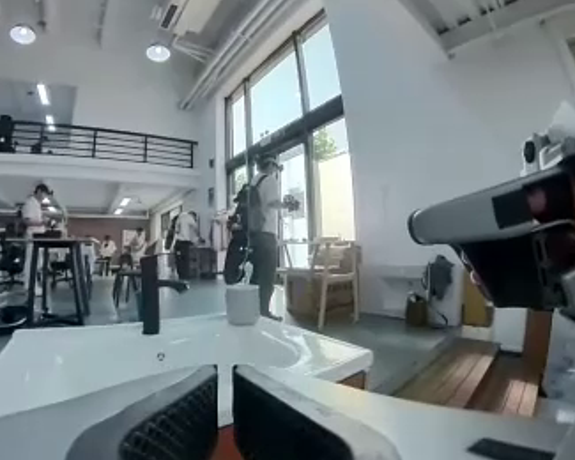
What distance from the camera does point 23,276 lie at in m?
2.270

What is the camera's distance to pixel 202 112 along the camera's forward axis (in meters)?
4.868

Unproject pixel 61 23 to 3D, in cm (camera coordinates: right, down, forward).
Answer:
(-343.5, -354.2, 276.0)

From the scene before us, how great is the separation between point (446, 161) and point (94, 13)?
514.2 cm

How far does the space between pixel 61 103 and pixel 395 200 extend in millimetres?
5261

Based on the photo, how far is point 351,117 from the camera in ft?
7.928

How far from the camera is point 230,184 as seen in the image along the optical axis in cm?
452.4

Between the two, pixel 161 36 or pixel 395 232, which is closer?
pixel 395 232

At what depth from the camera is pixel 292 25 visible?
10.694 feet

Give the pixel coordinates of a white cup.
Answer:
(239,303)

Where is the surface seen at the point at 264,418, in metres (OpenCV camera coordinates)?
(-0.005, 0.065, 0.080)

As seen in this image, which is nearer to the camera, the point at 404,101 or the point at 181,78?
the point at 404,101

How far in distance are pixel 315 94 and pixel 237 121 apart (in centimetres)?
173.0

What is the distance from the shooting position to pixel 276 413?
77 millimetres

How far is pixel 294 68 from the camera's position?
342.6cm

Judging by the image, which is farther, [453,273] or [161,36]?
[161,36]

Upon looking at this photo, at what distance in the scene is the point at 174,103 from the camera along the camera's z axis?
4.611m

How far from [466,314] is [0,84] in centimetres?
647.5
